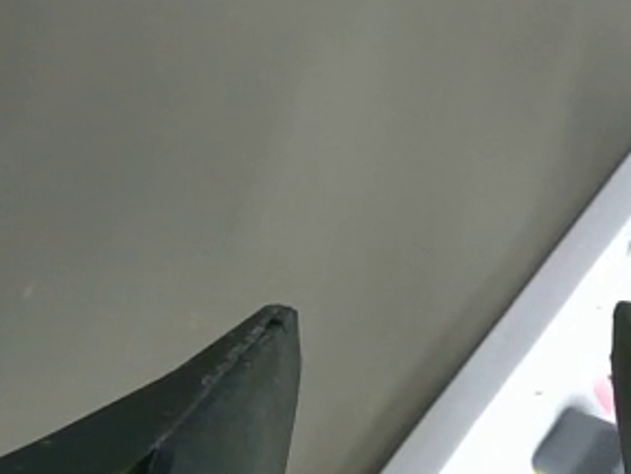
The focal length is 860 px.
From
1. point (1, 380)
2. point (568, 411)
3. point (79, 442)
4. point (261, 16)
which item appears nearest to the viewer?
point (79, 442)

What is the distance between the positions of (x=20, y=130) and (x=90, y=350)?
63 millimetres

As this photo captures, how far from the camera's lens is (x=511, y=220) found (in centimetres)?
32.4

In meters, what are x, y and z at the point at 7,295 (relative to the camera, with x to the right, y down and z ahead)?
(-0.080, 0.015, 0.239)

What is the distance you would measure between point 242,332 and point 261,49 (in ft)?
0.49

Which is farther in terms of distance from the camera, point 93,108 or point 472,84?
point 472,84

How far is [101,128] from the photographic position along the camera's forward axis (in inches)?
9.66

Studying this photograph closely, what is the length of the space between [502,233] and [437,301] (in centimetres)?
3.9

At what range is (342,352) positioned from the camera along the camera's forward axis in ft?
0.96

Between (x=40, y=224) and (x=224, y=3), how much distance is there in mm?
82

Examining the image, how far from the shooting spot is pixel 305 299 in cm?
28.4

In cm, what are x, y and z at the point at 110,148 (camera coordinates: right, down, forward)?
(-5.6, -2.5, 24.7)

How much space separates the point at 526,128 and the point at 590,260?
0.184ft

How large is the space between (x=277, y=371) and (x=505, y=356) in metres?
0.18

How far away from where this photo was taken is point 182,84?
255 millimetres

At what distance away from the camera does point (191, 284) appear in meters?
0.26

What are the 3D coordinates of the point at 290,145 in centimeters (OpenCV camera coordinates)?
(-0.7, -2.9, 27.4)

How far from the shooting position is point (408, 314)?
30.5cm

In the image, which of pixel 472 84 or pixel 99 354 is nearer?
pixel 99 354

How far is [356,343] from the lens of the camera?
296mm

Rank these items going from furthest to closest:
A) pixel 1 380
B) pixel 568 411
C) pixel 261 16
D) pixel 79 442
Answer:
pixel 568 411
pixel 261 16
pixel 1 380
pixel 79 442

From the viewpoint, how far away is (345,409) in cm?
29.7
